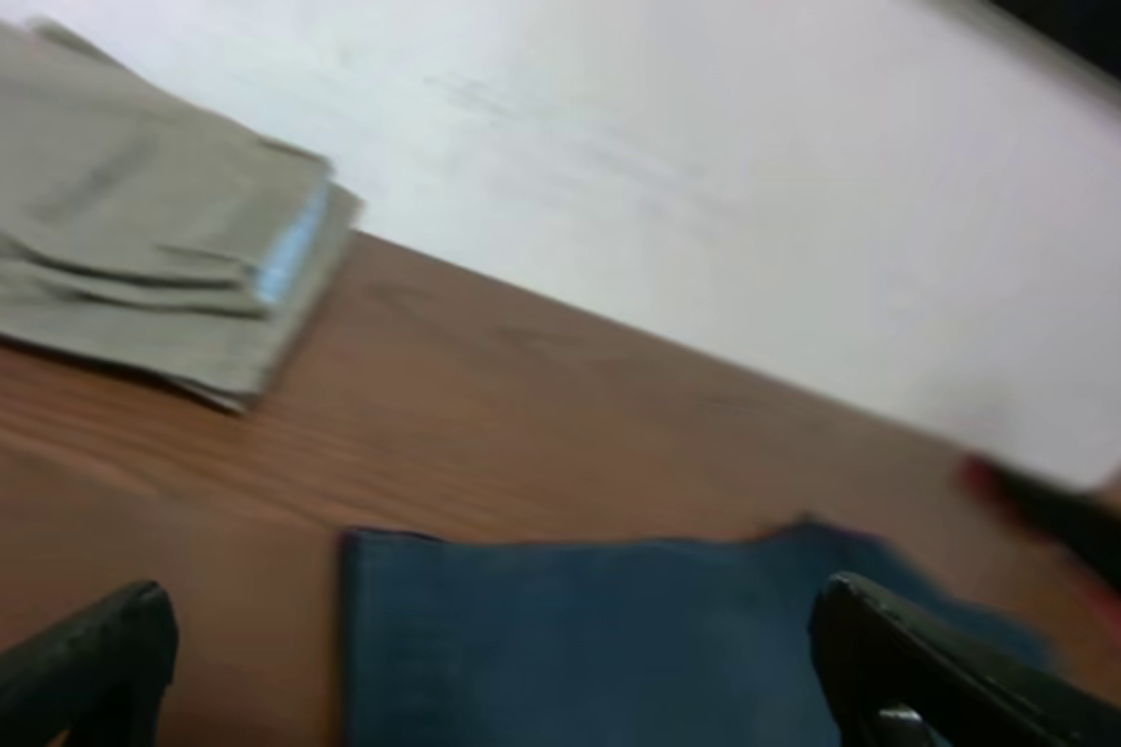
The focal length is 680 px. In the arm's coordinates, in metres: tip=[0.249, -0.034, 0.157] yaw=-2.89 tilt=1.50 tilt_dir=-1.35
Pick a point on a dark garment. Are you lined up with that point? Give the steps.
Dark garment: pixel (524, 644)
Going straight down, the gripper lands: below the image
Gap right in the image ≈ 0.091 m
Gap up in the image ≈ 0.132 m
Image right, in the arm's axes = (cos(yaw), sin(yaw)) = (cos(-2.89), sin(-2.89)) = (-0.969, -0.249)
Image up, in the arm's axes = (-sin(yaw), cos(yaw)) = (0.249, -0.969)
Move = gap right · image right + gap up · image up = 0.091 · (-0.969, -0.249) + 0.132 · (0.249, -0.969) = (-0.055, -0.151) m
Goal = tip + move = (0.249, -0.034) + (-0.055, -0.151) = (0.194, -0.185) m
Length of the move = √((-0.055)² + (-0.151)²) = 0.161 m
Lined up (within 0.02 m)? 0.161 ≥ 0.02, so no
